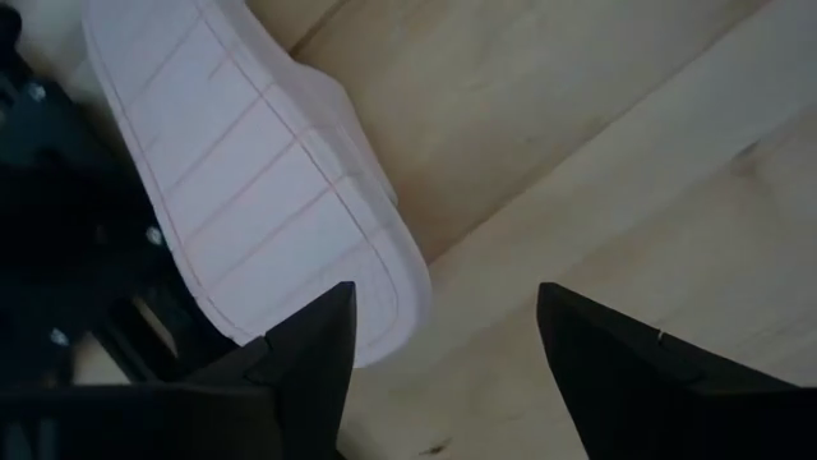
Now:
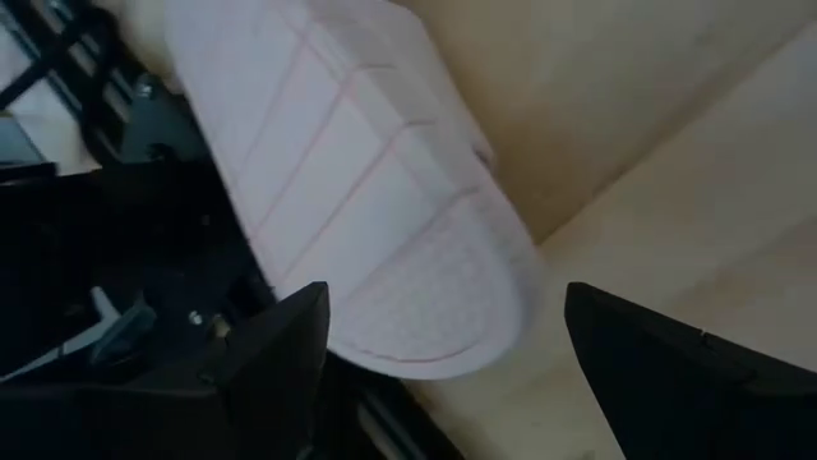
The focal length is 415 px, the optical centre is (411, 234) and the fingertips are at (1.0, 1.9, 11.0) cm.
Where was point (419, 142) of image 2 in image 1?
[354, 187]
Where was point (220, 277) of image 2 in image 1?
[103, 292]
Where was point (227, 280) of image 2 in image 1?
[112, 295]
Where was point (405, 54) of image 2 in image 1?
[341, 119]
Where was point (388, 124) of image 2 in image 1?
[332, 171]
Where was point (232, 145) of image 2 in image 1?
[164, 163]
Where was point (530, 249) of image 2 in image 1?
[426, 269]
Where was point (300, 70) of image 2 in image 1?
[254, 118]
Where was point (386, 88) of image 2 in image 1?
[331, 145]
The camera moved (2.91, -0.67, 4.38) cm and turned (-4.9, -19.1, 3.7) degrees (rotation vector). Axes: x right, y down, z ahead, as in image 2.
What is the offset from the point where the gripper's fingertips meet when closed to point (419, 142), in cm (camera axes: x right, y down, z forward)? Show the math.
Same point in image 1: (354, 187)
Lens distortion: small
Without the rotation = (354, 187) rotated by (4.9, 19.1, -3.7) degrees = (490, 149)
Shift in x = 490 - 419 = 71 px
Pixels from centre = 490 - 411 = 79 px
Depth = (focal length * move right - pixels from centre * move ahead) / shift = (415 * 2.91 - 79 * 4.38) / 71 = (1207.65 - 346.02) / 71 = 861.63 / 71 = 12.1 cm
Right of the camera = (x - centre x) * depth / focal length = (419 - 411) * 12.1 / 415 = 0.2 cm
Down from the camera = (y - centre y) * depth / focal length = (142 - 234) * 12.1 / 415 = -2.7 cm
Offset = (right, down, depth) - fingertips = (0.2, -2.7, 12.1) - (1.0, 1.9, 11.0) = (-0.8, -4.6, 1.1) cm
Would closing now pinch that exact spot? no
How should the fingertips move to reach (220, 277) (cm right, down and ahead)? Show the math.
Same point in image 1: (103, 292)
Lens distortion: small
Without the rotation = (103, 292) rotated by (4.9, 19.1, -3.7) degrees = (284, 262)
Shift in x = 284 - 220 = 64 px
Pixels from centre = 284 - 411 = -127 px
Depth = (focal length * move right - pixels from centre * move ahead) / shift = (415 * 2.91 - (-127) * 4.38) / 64 = (1207.65 - (-556.26)) / 64 = 1763.91 / 64 = 27.6 cm
Right of the camera ≈ -12.9 cm
Down from the camera ≈ 2.9 cm
Offset = (right, down, depth) - fingertips = (-12.9, 2.9, 27.6) - (1.0, 1.9, 11.0) = (-13.9, 1.0, 16.6) cm
Would closing now pinch that exact spot? no
